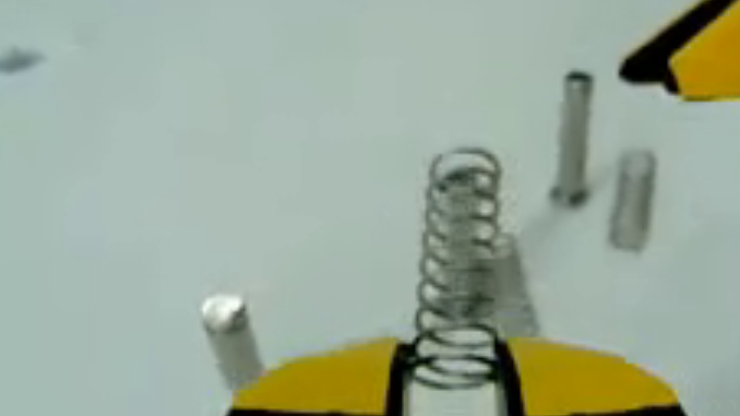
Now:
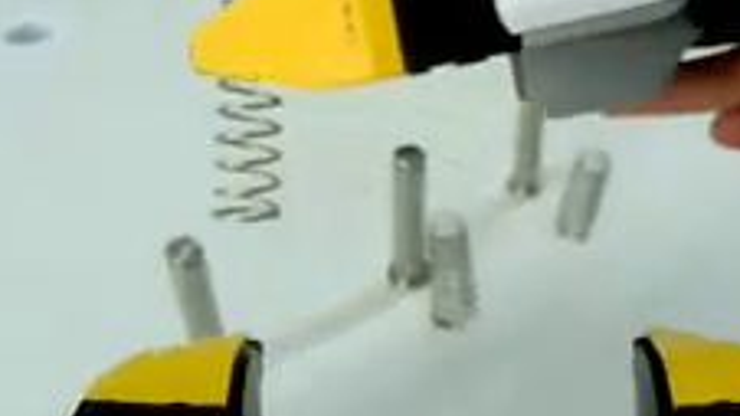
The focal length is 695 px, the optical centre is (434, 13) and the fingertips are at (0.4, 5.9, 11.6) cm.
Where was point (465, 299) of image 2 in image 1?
[525, 320]
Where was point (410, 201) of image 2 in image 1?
[446, 219]
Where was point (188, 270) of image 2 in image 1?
[231, 334]
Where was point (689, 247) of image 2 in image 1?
out of view
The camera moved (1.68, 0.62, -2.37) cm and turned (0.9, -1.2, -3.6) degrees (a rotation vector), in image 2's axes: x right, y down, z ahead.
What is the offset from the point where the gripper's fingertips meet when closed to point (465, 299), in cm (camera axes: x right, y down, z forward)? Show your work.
In image 1: (525, 320)
Lens distortion: noticeable, but triangulation still works here
Without the rotation = (525, 320) rotated by (-0.9, 1.2, 3.6) degrees = (521, 340)
Parallax in x = 521 - 465 = 56 px
Pixels from centre = 521 - 434 = 87 px
Depth = (focal length * move right - pixels from centre * move ahead) / parallax = (695 * 1.68 - 87 * (-2.37)) / 56 = (1167.6 - (-206.19)) / 56 = 1373.79 / 56 = 24.5 cm
Right of the camera ≈ 1.2 cm
Down from the camera ≈ 10.8 cm
Offset = (right, down, depth) - fingertips = (1.2, 10.8, 24.5) - (0.4, 5.9, 11.6) = (0.8, 4.9, 12.9) cm
Between the fingers? no
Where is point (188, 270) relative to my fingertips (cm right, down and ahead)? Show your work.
In image 1: (231, 334)
Lens distortion: too large to triangulate
Depth by eye ≈ 17.8 cm
Right of the camera ≈ -6.9 cm
Down from the camera ≈ 7.2 cm
Offset = (right, down, depth) - fingertips = (-6.9, 7.2, 17.8) - (0.4, 5.9, 11.6) = (-7.3, 1.3, 6.2) cm
Between the fingers? no
